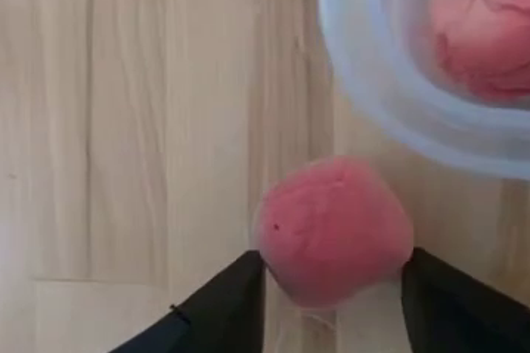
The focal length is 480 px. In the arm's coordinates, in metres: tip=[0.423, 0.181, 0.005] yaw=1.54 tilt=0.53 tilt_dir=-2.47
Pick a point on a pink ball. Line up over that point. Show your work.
Pink ball: at (334, 231)
Spot straight below the gripper: (331, 268)
Offset right in the image: about 0.005 m
Offset up in the image: about 0.009 m
Image right, in the arm's axes = (cos(yaw), sin(yaw)) = (cos(1.54), sin(1.54)) = (0.031, 1.000)
Image up, in the arm's axes = (-sin(yaw), cos(yaw)) = (-1.000, 0.031)
Move = offset right * image right + offset up * image up = 0.005 * (0.031, 1.000) + 0.009 * (-1.000, 0.031) = (-0.009, 0.005) m
Goal = tip + move = (0.423, 0.181) + (-0.009, 0.005) = (0.414, 0.186) m
Distance to move = sqrt((-0.009)^2 + 0.005^2) = 0.010 m
Lined up before moving (within 0.02 m)? 0.010 < 0.02, so yes
